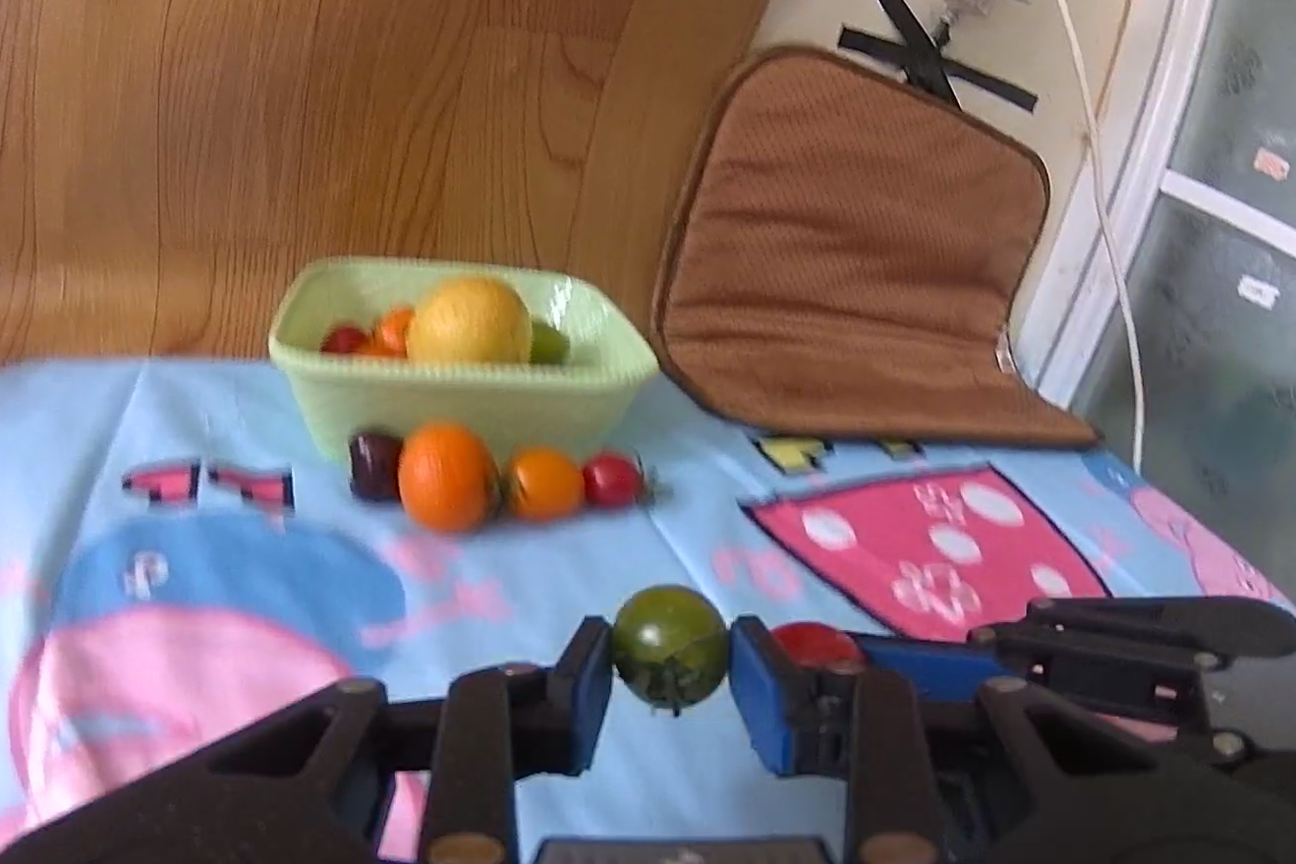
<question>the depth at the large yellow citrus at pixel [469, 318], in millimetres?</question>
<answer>311 millimetres.</answer>
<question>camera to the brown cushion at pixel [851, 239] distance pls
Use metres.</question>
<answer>0.527 metres.</answer>
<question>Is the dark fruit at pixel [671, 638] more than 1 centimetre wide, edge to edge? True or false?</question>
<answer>True.</answer>
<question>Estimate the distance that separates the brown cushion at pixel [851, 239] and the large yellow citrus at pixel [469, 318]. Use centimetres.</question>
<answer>32.8 centimetres.</answer>
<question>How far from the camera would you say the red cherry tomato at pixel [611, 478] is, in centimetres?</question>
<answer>30.1 centimetres.</answer>
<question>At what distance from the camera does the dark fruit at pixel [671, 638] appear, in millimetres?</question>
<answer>142 millimetres.</answer>
